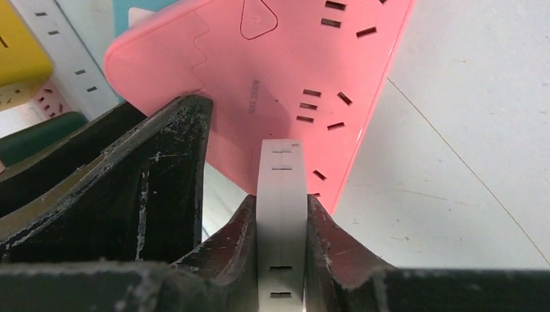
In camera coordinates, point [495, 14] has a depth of 5 in.
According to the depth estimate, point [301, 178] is 5 in from the camera.
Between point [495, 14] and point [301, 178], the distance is 4 in.
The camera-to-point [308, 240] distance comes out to 4 in.
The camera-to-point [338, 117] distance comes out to 6 in.
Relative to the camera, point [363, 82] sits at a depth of 5 in.
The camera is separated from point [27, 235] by 4 in.
